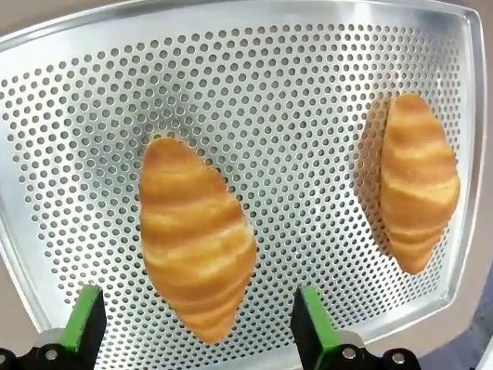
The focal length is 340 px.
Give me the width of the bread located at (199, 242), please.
About 6.2 centimetres

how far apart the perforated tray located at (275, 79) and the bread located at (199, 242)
About 10.9 centimetres

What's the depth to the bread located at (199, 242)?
About 17.7 centimetres

